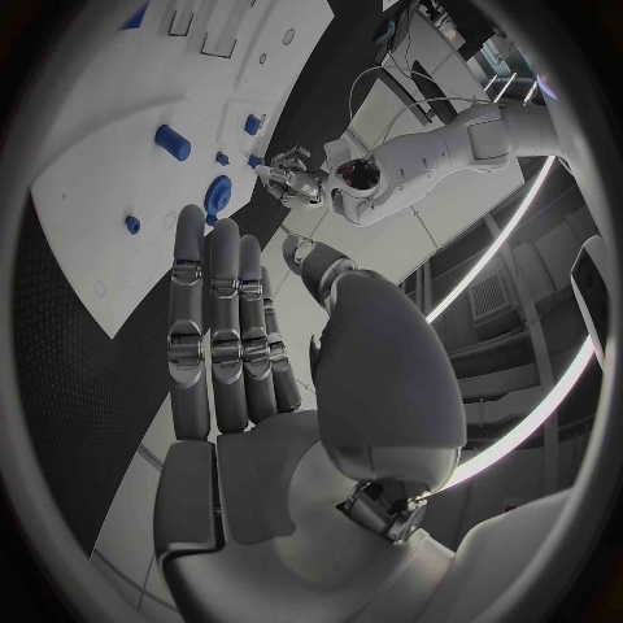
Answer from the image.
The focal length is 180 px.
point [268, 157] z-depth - 34.8cm
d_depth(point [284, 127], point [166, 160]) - 18.9cm
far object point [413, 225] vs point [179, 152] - point [413, 225]
